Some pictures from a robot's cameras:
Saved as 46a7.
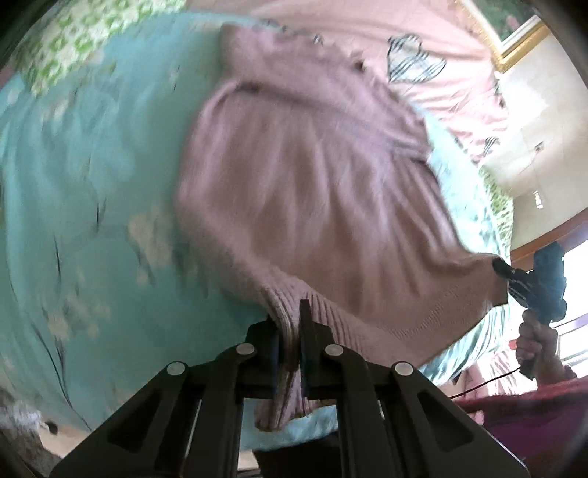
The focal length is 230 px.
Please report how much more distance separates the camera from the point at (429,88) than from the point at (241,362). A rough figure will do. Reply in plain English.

My estimate is 16 inches.

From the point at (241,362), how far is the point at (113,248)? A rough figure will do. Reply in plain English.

approx 6 inches

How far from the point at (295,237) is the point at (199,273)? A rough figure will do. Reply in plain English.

That's roughly 4 inches.

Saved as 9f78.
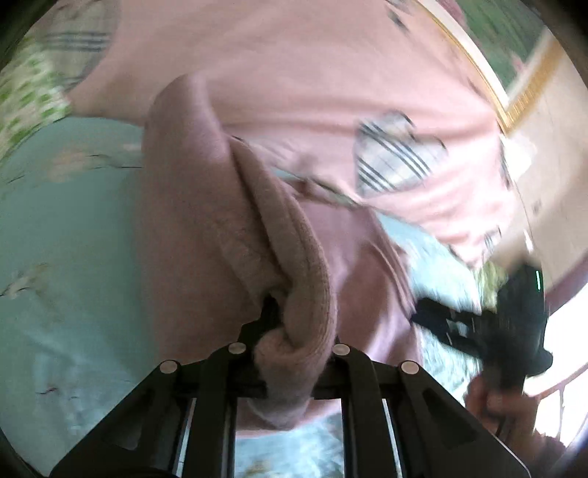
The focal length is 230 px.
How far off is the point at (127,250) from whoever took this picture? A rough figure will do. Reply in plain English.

The point at (127,250) sits about 7 inches away.

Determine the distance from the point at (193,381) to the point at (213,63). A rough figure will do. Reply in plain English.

11 inches or so.

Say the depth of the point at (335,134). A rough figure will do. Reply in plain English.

About 13 inches from the camera.

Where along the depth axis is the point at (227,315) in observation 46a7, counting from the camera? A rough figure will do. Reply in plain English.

6 inches, roughly.

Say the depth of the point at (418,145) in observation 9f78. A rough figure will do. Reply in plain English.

Its depth is about 13 inches.

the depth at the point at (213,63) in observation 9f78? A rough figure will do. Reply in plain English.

The camera is 7 inches from the point at (213,63) in observation 9f78.

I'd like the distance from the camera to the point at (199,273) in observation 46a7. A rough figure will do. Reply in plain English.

Its depth is about 6 inches.

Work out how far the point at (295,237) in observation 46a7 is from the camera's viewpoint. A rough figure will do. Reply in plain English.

Approximately 9 inches.

